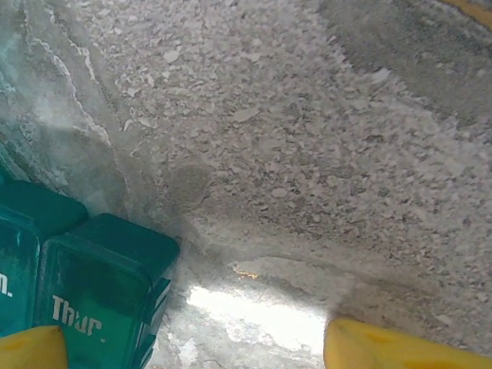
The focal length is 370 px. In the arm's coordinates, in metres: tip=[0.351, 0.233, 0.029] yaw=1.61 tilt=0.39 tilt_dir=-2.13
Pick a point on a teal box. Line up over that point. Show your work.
Teal box: at (102, 290)
Going straight down, the gripper lands at: (210, 314)
Error right in the picture ≈ -0.018 m
Error up in the picture ≈ 0.017 m
Picture right, in the arm's axes = (cos(yaw), sin(yaw)) = (cos(1.61), sin(1.61)) = (-0.039, 0.999)
Picture up, in the arm's axes = (-sin(yaw), cos(yaw)) = (-0.999, -0.039)
Move = error right × picture right + error up × picture up = -0.018 × (-0.039, 0.999) + 0.017 × (-0.999, -0.039) = (-0.016, -0.019) m
Target = tip + move = (0.351, 0.233) + (-0.016, -0.019) = (0.335, 0.214) m
Length of the move = √((-0.016)² + (-0.019)²) = 0.025 m
Lined up before moving (within 0.02 m)? 0.025 ≥ 0.02, so no
